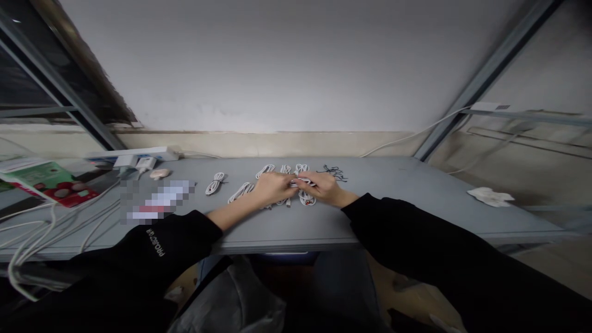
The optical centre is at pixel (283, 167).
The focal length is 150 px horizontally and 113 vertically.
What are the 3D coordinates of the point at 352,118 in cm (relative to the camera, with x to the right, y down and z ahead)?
(24.2, -22.9, 51.5)

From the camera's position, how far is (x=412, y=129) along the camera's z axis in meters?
0.53

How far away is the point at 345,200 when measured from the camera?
28.3 cm

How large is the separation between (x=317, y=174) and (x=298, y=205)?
0.423 ft

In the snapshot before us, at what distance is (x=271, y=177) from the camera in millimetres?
282

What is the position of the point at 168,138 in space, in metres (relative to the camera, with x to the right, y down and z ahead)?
(-0.407, -0.133, 0.511)

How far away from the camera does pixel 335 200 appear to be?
27.9cm

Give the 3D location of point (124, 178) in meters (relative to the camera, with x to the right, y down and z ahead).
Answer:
(-0.471, 0.043, 0.430)

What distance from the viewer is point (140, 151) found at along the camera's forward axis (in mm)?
469

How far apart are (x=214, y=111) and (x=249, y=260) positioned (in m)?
0.62

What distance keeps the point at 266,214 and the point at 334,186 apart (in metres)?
0.16

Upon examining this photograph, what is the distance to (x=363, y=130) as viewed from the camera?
1.773 ft

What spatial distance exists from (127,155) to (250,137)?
0.38 meters

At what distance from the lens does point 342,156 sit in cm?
59.4

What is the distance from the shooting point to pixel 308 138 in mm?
544

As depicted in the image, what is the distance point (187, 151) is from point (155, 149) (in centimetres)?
9.1

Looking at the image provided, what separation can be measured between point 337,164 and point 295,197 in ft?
0.84

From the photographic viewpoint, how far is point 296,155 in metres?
0.58
